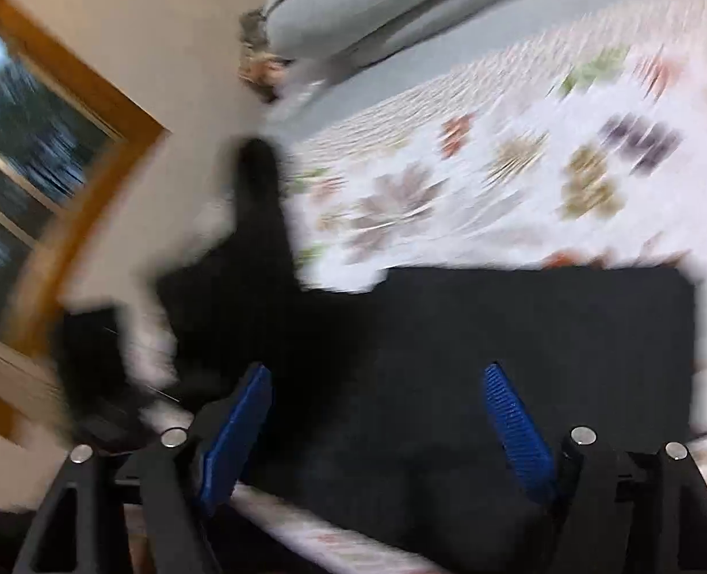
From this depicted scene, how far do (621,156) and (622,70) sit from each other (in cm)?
16.4

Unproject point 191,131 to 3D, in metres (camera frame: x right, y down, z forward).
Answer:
(-0.886, -0.823, 1.631)

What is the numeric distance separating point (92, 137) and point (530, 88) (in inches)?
71.95

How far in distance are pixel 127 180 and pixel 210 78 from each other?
31.95 inches

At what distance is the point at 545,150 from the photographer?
1.039 ft

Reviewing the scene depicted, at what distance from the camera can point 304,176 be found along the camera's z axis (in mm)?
762

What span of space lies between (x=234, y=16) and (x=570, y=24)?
223.1 centimetres

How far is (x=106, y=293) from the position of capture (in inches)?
51.41

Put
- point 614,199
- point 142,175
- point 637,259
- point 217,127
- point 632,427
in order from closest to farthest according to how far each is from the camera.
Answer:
1. point 632,427
2. point 637,259
3. point 614,199
4. point 142,175
5. point 217,127

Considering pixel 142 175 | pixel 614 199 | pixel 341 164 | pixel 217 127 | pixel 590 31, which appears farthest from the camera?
pixel 217 127

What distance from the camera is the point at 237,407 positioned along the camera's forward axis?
0.303 feet

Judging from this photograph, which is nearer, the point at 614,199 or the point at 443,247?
the point at 614,199

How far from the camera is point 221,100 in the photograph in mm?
1756

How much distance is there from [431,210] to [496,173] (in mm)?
93

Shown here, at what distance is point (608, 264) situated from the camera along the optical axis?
21.6cm

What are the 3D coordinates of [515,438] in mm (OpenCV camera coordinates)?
(45, 43, 86)

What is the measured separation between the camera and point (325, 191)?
2.144 feet

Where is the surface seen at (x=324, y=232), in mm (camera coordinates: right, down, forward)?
(-47, -89, 569)

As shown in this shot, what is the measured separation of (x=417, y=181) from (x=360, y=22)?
2.025ft

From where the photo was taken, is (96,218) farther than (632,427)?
Yes

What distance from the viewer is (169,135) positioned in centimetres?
154.3

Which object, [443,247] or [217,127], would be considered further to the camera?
[217,127]

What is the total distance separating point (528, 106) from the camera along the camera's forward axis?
0.38 meters
